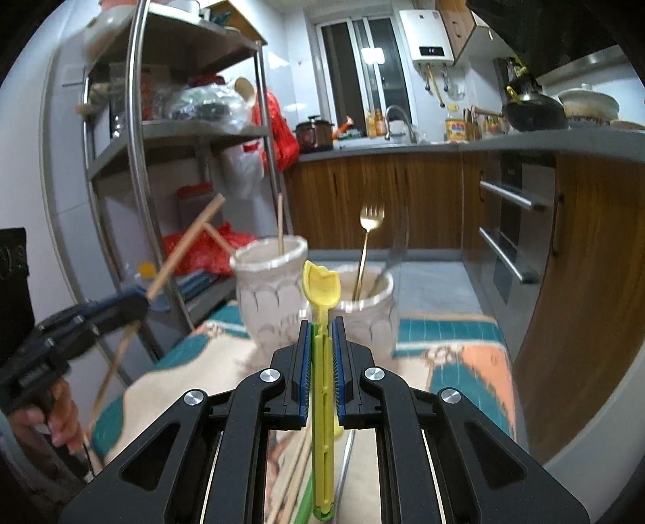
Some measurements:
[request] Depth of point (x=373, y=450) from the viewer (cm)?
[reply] ~16.4 centimeters
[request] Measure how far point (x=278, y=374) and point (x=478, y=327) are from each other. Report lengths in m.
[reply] ~0.295 meters
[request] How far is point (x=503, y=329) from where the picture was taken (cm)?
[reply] ~72.3 centimeters
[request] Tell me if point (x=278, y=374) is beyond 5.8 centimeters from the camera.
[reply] yes
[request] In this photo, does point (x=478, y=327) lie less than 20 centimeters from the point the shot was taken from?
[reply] no
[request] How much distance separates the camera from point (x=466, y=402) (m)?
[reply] ~0.061 meters
